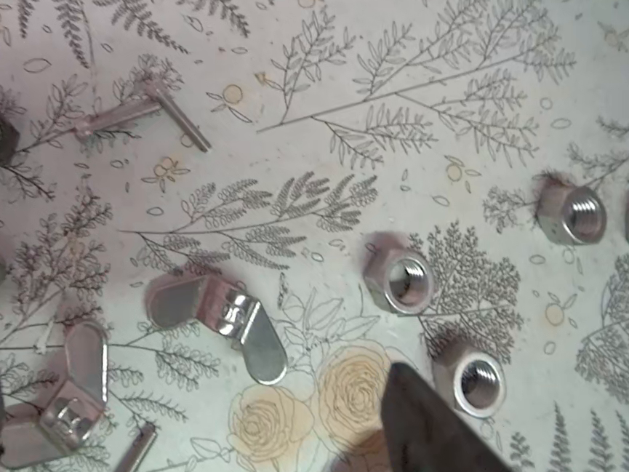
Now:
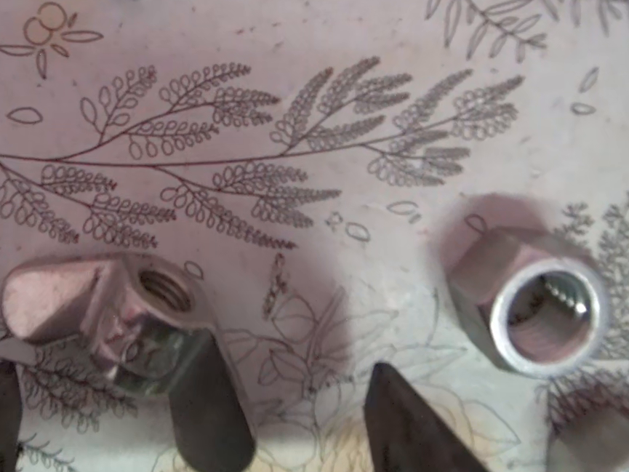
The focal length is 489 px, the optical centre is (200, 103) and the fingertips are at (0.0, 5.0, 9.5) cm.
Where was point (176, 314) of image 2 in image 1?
[245, 293]
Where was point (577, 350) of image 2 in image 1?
[425, 298]
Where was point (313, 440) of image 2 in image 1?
[313, 380]
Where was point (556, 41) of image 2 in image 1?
[387, 159]
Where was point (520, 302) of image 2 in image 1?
[397, 282]
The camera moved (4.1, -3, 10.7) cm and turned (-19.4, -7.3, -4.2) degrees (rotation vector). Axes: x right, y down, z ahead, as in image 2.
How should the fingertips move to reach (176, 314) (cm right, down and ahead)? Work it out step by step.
Same point in image 1: (245, 293)
Lens distortion: small
With the camera's turn undone = (245, 293) rotated by (19.4, 7.3, 4.2) degrees = (297, 125)
Disparity in y = 125 - 314 = -189 px
Pixels from centre = 125 - 103 = 22 px
Depth = (focal length × move down - pixels from centre × move ahead) / disparity = (489 × (-3) - 22 × 10.7) / (-189) = (-1467 - 235.4) / (-189) = -1702.4 / (-189) = 9.0 cm
Right of the camera ≈ -0.4 cm
Down from the camera ≈ 3.6 cm
Offset = (right, down, depth) - fingertips = (-0.4, 3.6, 9.0) - (0.0, 5.0, 9.5) = (-0.4, -1.4, -0.5) cm
Would the fingertips close on that exact spot? maybe
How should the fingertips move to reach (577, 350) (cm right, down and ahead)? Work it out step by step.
Same point in image 1: (425, 298)
Lens distortion: small
With the camera's turn undone = (425, 298) rotated by (19.4, 7.3, 4.2) degrees = (475, 147)
Disparity in y = 147 - 350 = -203 px
Pixels from centre = 147 - 103 = 44 px
Depth = (focal length × move down - pixels from centre × move ahead) / disparity = (489 × (-3) - 44 × 10.7) / (-203) = (-1467 - 470.8) / (-203) = -1937.8 / (-203) = 9.5 cm
Right of the camera ≈ 7.4 cm
Down from the camera ≈ 4.5 cm
Offset = (right, down, depth) - fingertips = (7.4, 4.5, 9.5) - (0.0, 5.0, 9.5) = (7.4, -0.5, 0.0) cm
Would the fingertips close on that exact spot? no
